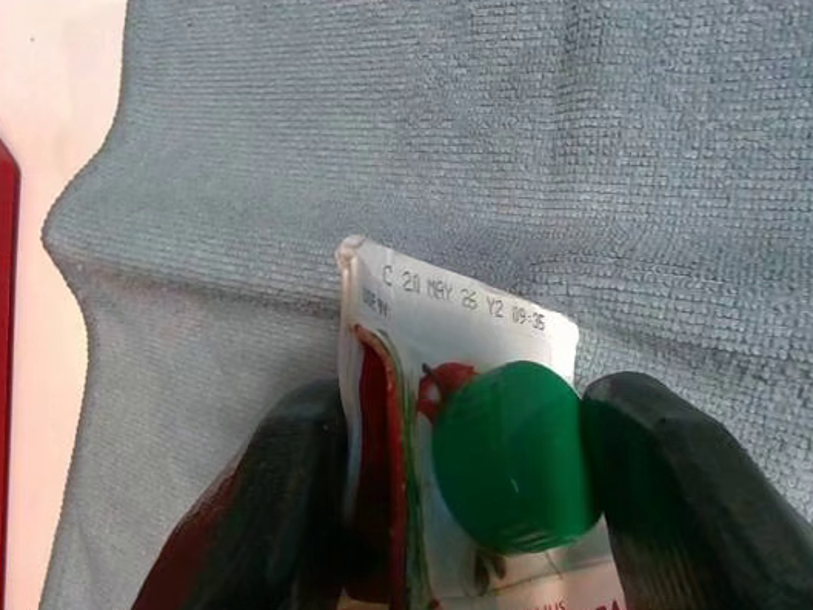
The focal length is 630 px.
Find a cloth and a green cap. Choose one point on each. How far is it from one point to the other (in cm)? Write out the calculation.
Cloth: pixel (655, 147), depth ~ 12.1 cm
Green cap: pixel (510, 462), depth ~ 8.4 cm
Gap across the image ~ 6.3 cm
Depth gap = 12.1 - 8.4 = 3.7 cm
Distance = sqrt(gap across the image**2 + depth gap**2) = sqrt(6.3**2 + 3.7**2) = 7.3 cm
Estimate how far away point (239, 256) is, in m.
0.163
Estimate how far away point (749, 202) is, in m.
0.114
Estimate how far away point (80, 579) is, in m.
0.222
